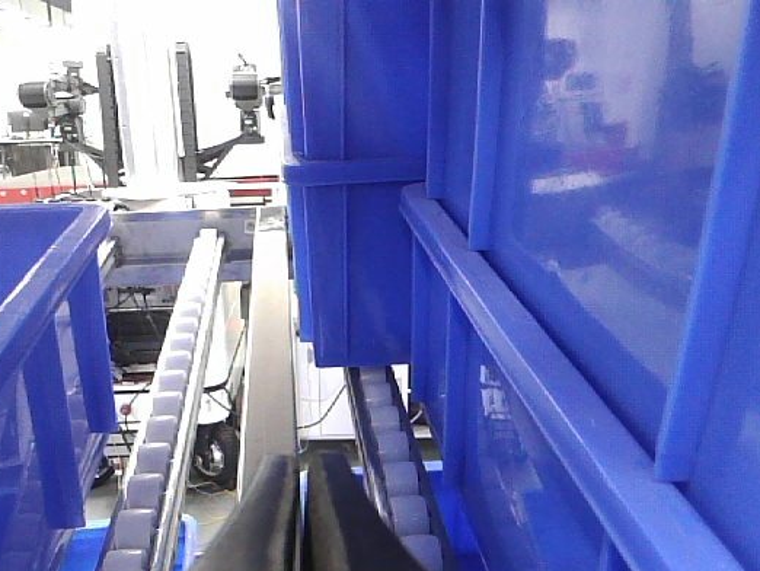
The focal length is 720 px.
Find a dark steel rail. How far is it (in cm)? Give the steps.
Pixel: (268, 351)
Edge pixels: (247, 358), (293, 361)
Apparent size = √((293 − 247)² + (361 − 358)²) = 46 px
Actual size ≈ 4.0 cm
Depth = focal length × actual size ÷ apparent size = 720 × 4.0 ÷ 46 = 62.6 cm
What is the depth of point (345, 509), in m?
0.097
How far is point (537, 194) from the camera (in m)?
0.304
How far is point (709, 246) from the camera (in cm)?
17.5
